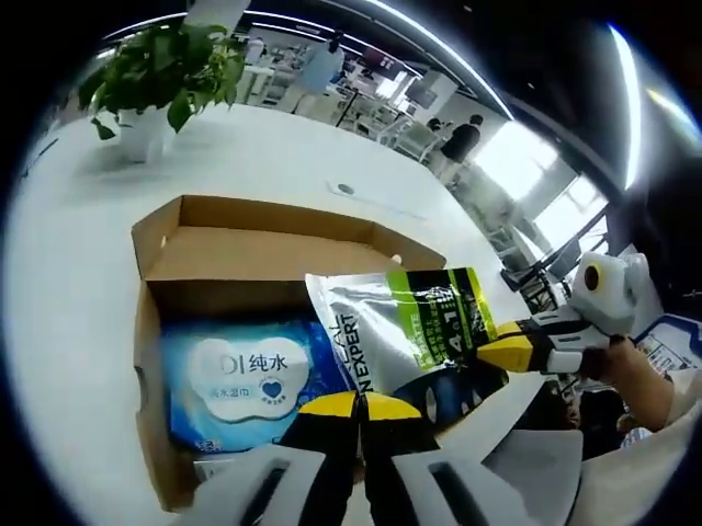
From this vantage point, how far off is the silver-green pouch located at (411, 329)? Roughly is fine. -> Approx. 15 centimeters.
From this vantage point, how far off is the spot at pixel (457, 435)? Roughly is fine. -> Approx. 26 centimeters.
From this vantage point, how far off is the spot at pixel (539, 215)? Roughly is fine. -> Approx. 335 centimeters.
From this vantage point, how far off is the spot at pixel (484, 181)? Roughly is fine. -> Approx. 385 centimeters.
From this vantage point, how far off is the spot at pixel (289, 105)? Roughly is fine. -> Approx. 194 centimeters.
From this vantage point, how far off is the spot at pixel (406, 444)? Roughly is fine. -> Approx. 6 centimeters.
